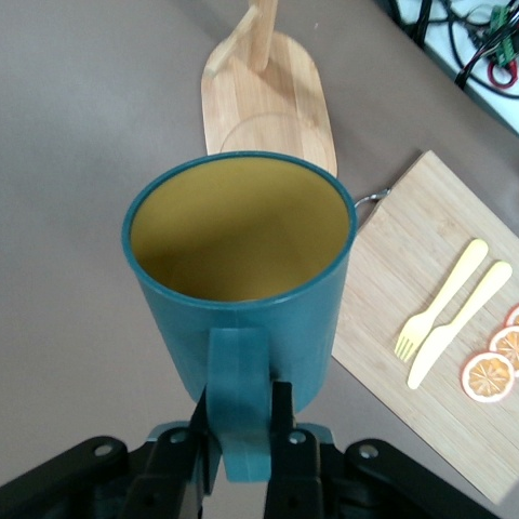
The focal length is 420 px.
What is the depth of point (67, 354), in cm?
44.1
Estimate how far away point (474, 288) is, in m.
0.46
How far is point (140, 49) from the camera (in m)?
0.45
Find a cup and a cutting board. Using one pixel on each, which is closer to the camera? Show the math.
Cup: at (238, 240), depth: about 18.2 cm
Cutting board: at (415, 235), depth: about 45.9 cm
Compare the depths: 18.2 < 45.9
Answer: cup
